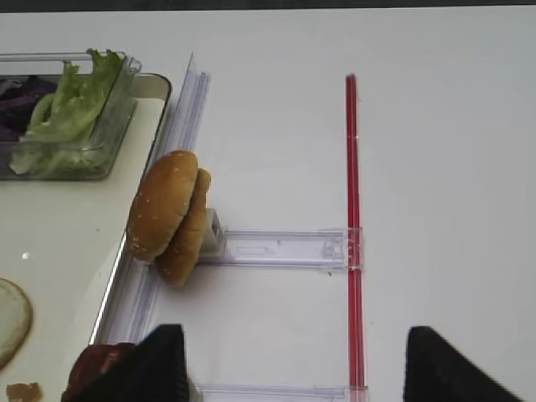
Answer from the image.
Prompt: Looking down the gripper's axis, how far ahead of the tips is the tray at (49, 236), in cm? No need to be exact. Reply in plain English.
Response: The remaining forward travel before the fingers are even with the tray at (49, 236) is 29 cm.

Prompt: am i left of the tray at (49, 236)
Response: Nope

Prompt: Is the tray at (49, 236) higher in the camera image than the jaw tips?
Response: Yep.

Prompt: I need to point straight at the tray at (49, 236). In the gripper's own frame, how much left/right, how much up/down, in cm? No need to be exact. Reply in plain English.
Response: Aligning the claw with the tray at (49, 236) in the gripper frame takes 20 cm to the left and 9 cm down.

